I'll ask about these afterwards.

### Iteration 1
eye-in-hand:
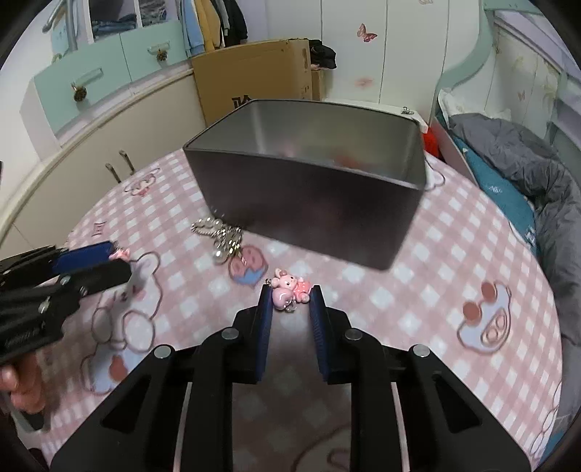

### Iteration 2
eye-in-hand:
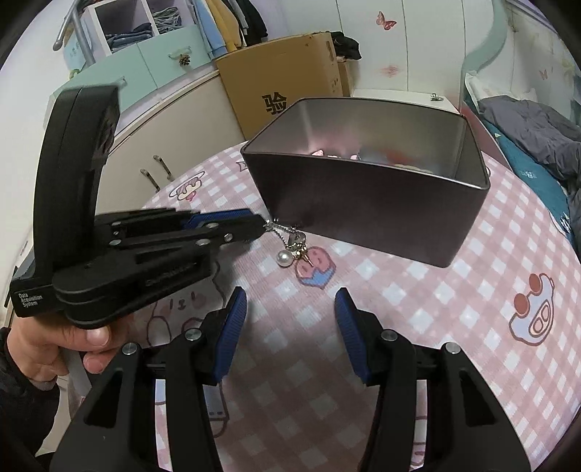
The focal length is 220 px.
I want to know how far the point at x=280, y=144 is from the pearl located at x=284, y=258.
87 mm
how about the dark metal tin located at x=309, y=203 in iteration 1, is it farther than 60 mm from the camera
yes
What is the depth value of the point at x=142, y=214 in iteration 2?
140 mm
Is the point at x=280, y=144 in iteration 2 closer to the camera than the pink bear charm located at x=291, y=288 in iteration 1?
no
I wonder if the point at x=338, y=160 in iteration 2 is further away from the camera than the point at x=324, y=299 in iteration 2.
no
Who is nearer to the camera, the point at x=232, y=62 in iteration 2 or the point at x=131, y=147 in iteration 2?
the point at x=131, y=147 in iteration 2
